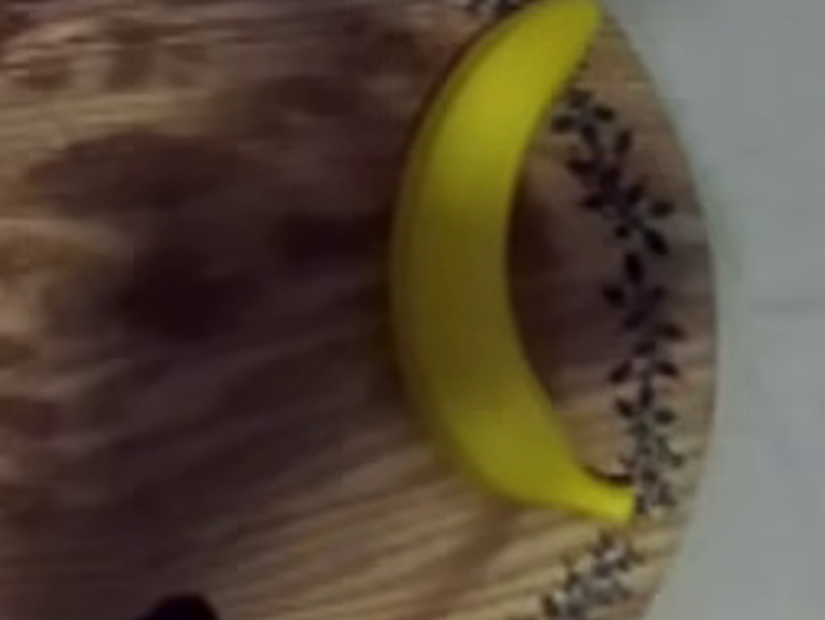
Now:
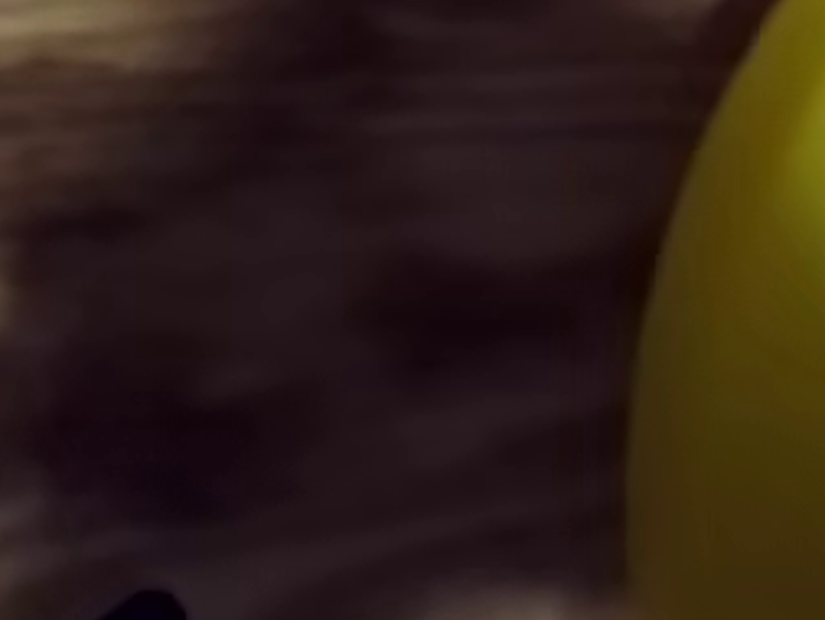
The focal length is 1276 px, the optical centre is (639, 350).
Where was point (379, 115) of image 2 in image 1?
[282, 155]
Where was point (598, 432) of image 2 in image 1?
[378, 295]
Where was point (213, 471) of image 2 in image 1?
[205, 317]
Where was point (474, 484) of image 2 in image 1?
[323, 321]
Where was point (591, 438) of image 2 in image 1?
[376, 299]
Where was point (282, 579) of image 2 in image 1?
[234, 372]
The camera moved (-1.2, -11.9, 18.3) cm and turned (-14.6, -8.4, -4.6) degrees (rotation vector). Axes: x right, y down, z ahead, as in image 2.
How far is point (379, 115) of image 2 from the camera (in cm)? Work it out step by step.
In image 1: (282, 155)
Lens distortion: too large to triangulate
Estimated depth ≈ 14.6 cm
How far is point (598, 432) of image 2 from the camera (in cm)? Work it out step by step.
In image 1: (378, 295)
Lens distortion: small
Corrected for the turn = (378, 295) rotated by (14.6, 8.4, 4.6) degrees = (581, -52)
Shift in y = -52 - 432 = -484 px
Pixels from centre = -52 - 350 = -402 px
Depth = (focal length × move down - pixels from centre × move ahead) / shift = (1276 × (-11.9) - (-402) × 18.3) / (-484) = (-15184.4 - (-7356.6)) / (-484) = -7827.8 / (-484) = 16.2 cm
